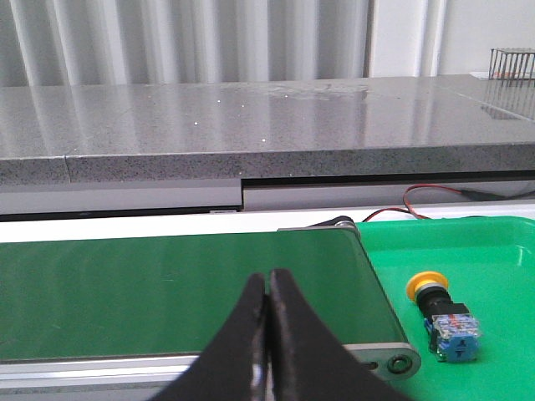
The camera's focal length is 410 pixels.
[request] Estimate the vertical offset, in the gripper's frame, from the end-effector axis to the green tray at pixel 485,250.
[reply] 160 millimetres down
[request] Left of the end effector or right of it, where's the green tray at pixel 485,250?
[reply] Right
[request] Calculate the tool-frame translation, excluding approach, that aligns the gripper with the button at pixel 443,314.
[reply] 143 millimetres to the right / 144 millimetres down
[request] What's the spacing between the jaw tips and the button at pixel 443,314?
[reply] 277 millimetres
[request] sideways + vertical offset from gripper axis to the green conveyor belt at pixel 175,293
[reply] 73 millimetres to the left / 115 millimetres down
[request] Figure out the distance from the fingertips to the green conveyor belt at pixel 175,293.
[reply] 219 millimetres
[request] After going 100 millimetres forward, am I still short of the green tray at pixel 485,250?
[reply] Yes
